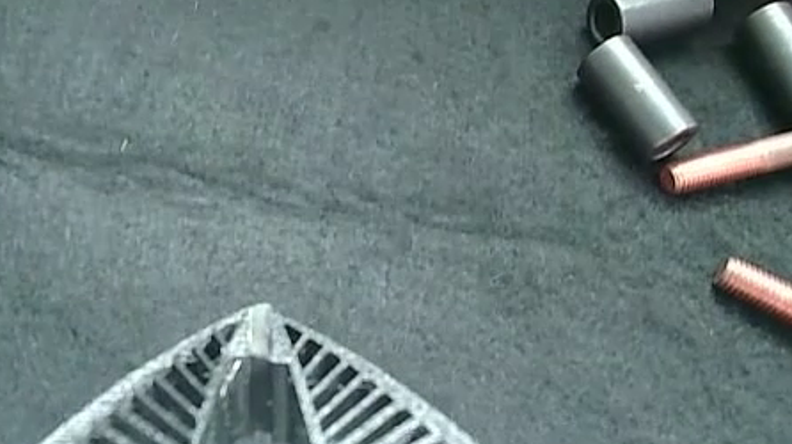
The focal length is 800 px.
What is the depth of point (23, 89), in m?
0.196
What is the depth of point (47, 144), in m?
0.190
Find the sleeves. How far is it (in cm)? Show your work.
Pixel: (636, 95)
Edge pixels: (593, 50), (677, 150)
Size in the image = √((677 - 593)² + (150 - 50)²) = 131 px
True size ≈ 3.5 cm
Depth = focal length × true size / size in the image = 800 × 3.5 / 131 = 21.4 cm
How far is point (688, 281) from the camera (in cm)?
20.4
